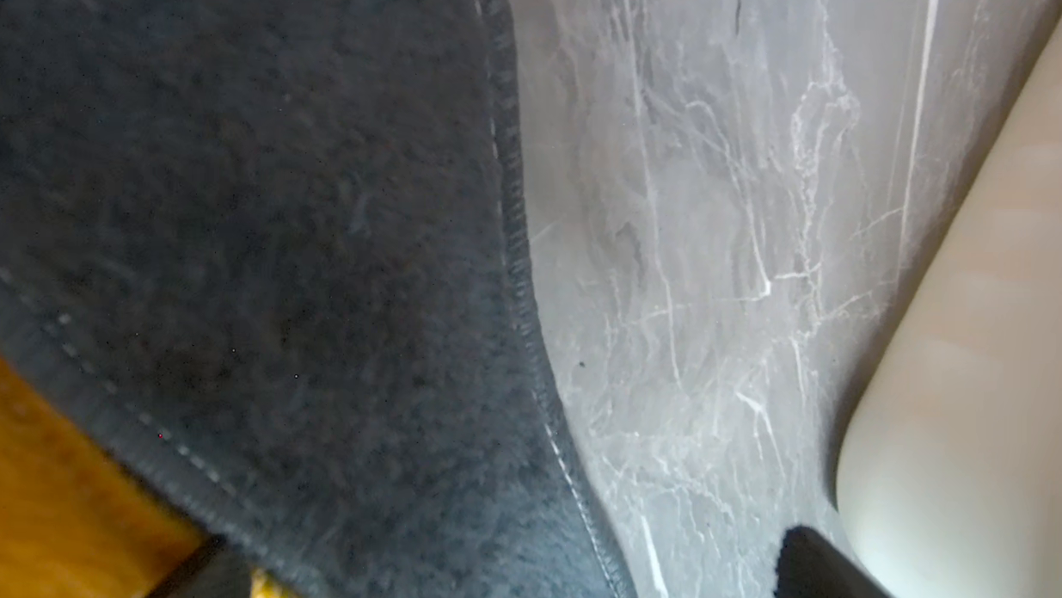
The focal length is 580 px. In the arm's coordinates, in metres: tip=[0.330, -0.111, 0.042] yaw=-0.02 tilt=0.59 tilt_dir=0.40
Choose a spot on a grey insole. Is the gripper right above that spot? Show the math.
Grey insole: at (201, 129)
Spot straight below the gripper: (462, 488)
Error right in the picture ~ -0.037 m
Error up in the picture ~ 0.066 m
Picture right, in the arm's axes = (cos(yaw), sin(yaw)) = (cos(-0.02), sin(-0.02)) = (1.000, -0.020)
Picture up, in the arm's axes = (-sin(yaw), cos(yaw)) = (0.020, 1.000)
Move = error right * picture right + error up * picture up = -0.037 * (1.000, -0.020) + 0.066 * (0.020, 1.000) = (-0.036, 0.067) m
New position = tip + move = (0.330, -0.111) + (-0.036, 0.067) = (0.294, -0.044) m
Distance to move = sqrt((-0.036)**2 + 0.067**2) = 0.076 m
Lined up (within 0.02 m)? 0.076 >= 0.02, so no
